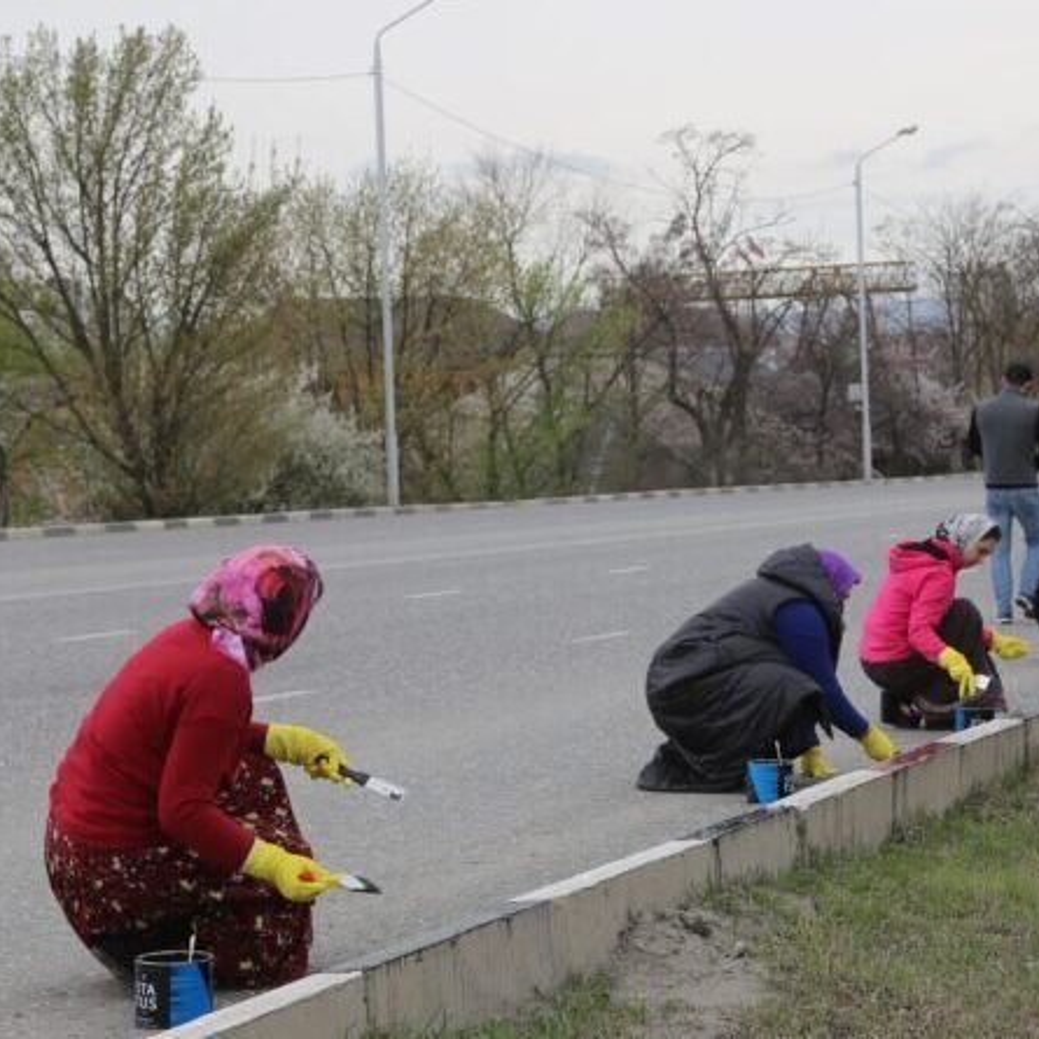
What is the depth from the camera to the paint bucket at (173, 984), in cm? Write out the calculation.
Edges: (132, 989), (213, 989)
Real size across the line of sight ≈ 18.5 cm
Size in the image = 213 − 132 = 81 px
Focal length ≈ 2340 px
Distance from the camera = focal length × real size / size in the image = 2340 × 18.5 / 81 = 534.4 cm
